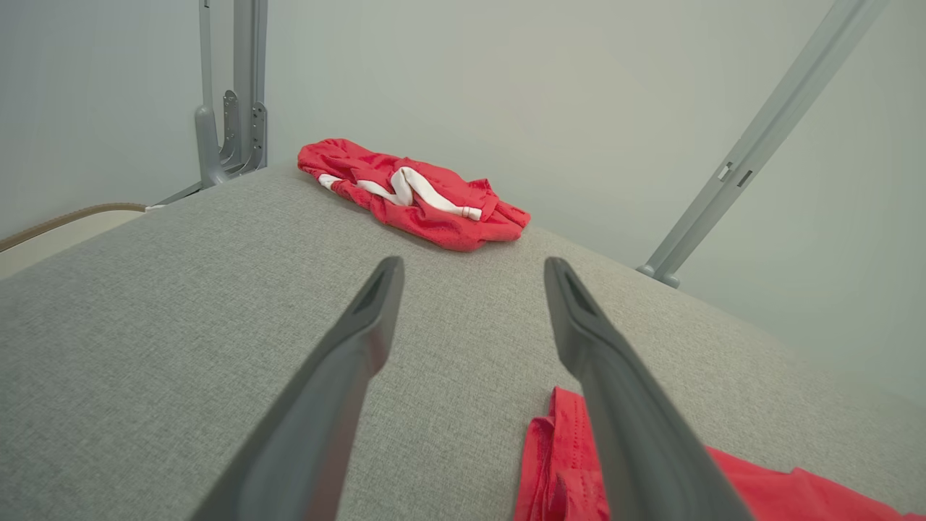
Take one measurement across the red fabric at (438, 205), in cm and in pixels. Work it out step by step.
Physical span ≈ 24.2 cm
Edge pixels: (299, 166), (521, 229)
Span in the image = √((521 - 299)² + (229 - 166)²) = 231 px
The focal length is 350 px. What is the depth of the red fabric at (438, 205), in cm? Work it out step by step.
Depth = focal length × physical span / span in the image = 350 × 24.2 / 231 = 36.7 cm
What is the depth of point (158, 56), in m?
0.510
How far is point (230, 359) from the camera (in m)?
0.198
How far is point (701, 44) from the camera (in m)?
0.523
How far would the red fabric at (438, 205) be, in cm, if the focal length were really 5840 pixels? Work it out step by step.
Depth = focal length × physical span / span in the image = 5840 × 24.2 / 231 = 611.8 cm
